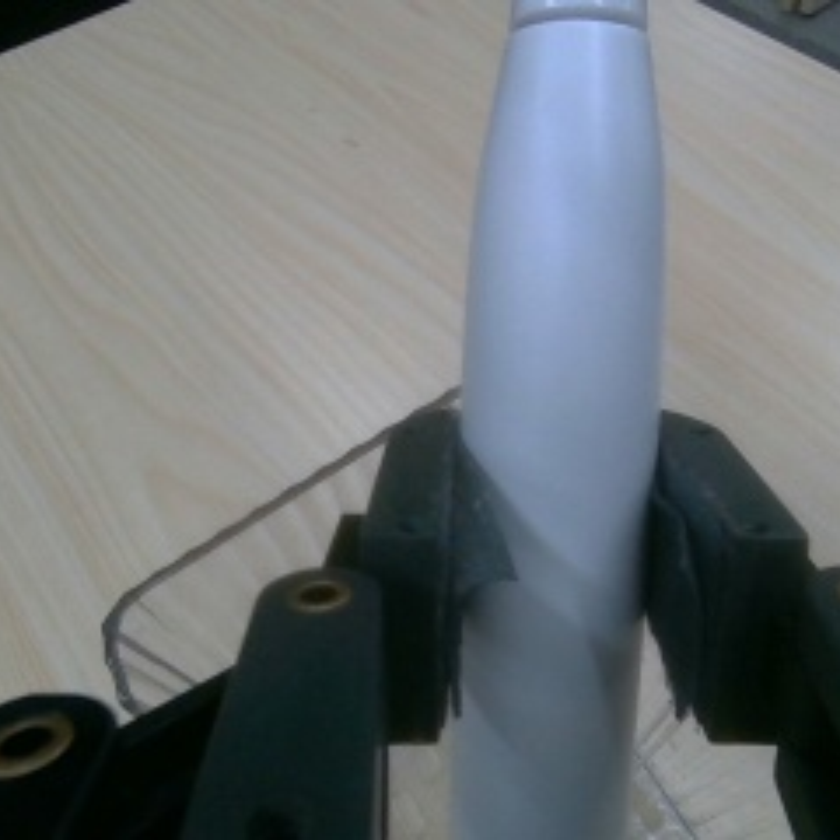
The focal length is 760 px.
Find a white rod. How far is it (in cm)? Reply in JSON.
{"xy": [568, 211], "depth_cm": 8.6}
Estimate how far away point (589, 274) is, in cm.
8.6
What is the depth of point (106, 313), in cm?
29.2
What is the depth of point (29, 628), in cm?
22.5
